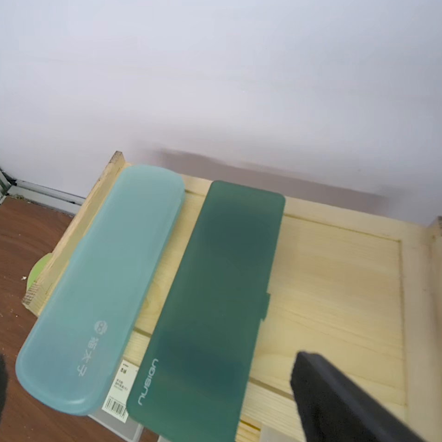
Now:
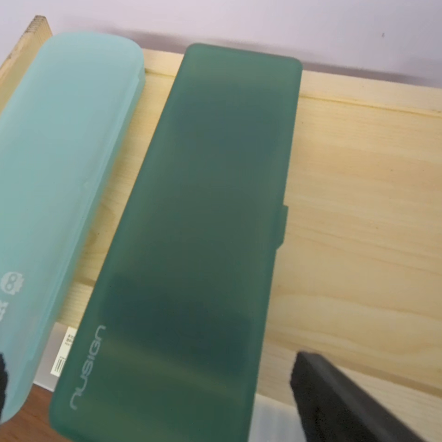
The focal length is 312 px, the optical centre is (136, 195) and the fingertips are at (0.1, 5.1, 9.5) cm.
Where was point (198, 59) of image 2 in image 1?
[219, 190]
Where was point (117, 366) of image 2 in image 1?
[164, 383]
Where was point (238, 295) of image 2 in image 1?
[235, 348]
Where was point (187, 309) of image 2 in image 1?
[204, 354]
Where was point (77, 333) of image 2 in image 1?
[139, 362]
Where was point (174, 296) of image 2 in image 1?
[198, 346]
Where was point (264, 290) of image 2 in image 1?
[251, 345]
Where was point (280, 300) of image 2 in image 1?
[265, 357]
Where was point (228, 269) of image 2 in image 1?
[230, 332]
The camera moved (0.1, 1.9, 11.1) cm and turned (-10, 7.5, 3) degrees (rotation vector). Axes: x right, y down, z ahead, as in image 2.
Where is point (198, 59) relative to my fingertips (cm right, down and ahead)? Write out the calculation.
Same point in image 1: (219, 190)
Lens distortion: small, but non-square pixels can throw off triangulation
Estimated depth ≈ 20.4 cm
Right of the camera ≈ 4.1 cm
Down from the camera ≈ -8.3 cm
From the fingertips = (right, down, depth) − fingertips = (4.1, -8.3, 20.4) − (0.1, 5.1, 9.5) = (4.0, -13.4, 10.9) cm
Between the fingers? no
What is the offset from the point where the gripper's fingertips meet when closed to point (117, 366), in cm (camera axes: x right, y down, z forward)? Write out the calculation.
Same point in image 1: (164, 383)
Lens distortion: small, but non-square pixels can throw off triangulation
Estimated depth ≈ 12.0 cm
Right of the camera ≈ -0.7 cm
Down from the camera ≈ 6.1 cm
From the fingertips = (right, down, depth) − fingertips = (-0.7, 6.1, 12.0) − (0.1, 5.1, 9.5) = (-0.8, 1.0, 2.5) cm
Between the fingers? no
